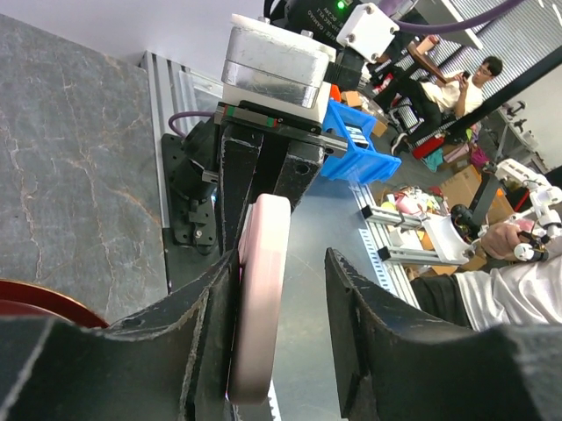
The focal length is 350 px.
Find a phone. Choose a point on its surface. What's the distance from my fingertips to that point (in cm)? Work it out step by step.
Where the fingertips would meet: pixel (282, 254), depth ~ 14.9 cm
Phone: pixel (264, 241), depth ~ 11.7 cm
Forward = object depth - fingertip depth = 11.7 - 14.9 = -3.2 cm
Right of the fingertips ~ -0.6 cm
Down from the fingertips ~ -0.8 cm
Straight-line distance = sqrt(forward**2 + right**2 + down**2) = sqrt((-3.2)**2 + (-0.6)**2 + (-0.8)**2) = 3.4 cm
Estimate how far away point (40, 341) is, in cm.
3.3
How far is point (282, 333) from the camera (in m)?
0.508
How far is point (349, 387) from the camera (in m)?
0.083
